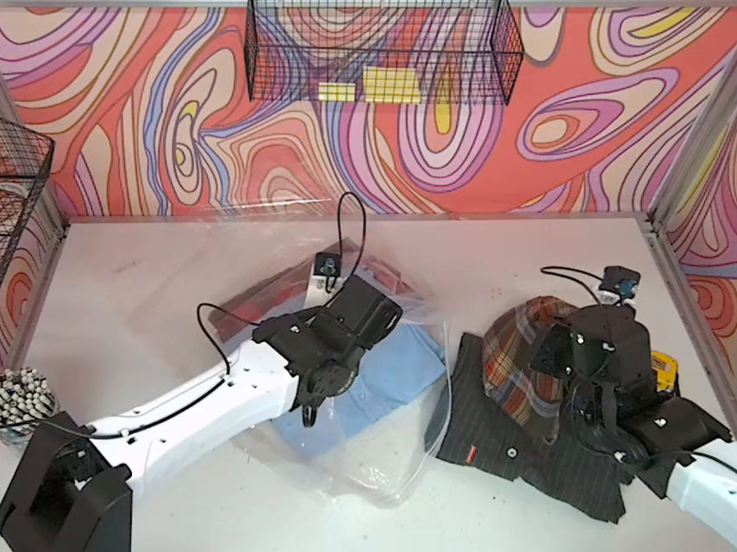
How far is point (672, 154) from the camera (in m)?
1.166
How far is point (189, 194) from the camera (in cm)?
122.6
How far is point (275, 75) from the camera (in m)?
1.056
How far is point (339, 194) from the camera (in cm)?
123.4
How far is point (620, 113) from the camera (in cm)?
110.7
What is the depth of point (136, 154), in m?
1.157
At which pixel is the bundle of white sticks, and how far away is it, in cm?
(12, 397), 77.4 cm
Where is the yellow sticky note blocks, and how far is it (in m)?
(381, 87), 0.847 m
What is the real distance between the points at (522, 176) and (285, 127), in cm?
46.2
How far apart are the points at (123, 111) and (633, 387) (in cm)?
90.0
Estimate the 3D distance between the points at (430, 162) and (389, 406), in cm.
48.2
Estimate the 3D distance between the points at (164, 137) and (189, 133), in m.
0.046
